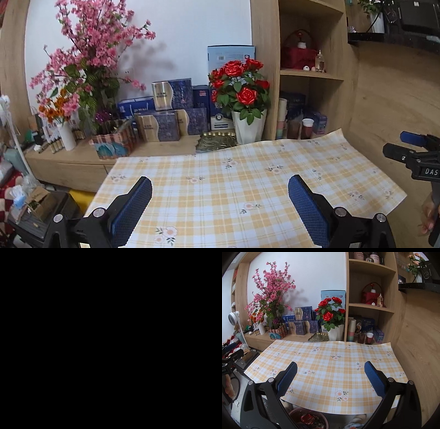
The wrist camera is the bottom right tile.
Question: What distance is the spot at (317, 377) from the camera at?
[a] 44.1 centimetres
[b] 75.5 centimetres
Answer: a

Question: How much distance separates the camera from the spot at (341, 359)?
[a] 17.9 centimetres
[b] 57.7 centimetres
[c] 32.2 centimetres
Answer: b

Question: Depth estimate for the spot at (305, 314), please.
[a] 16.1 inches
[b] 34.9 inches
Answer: b

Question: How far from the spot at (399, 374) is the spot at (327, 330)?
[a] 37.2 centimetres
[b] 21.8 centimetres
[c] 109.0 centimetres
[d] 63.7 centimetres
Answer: d

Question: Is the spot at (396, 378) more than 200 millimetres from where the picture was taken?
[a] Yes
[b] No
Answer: a

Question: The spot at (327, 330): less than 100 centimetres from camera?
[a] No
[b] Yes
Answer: b

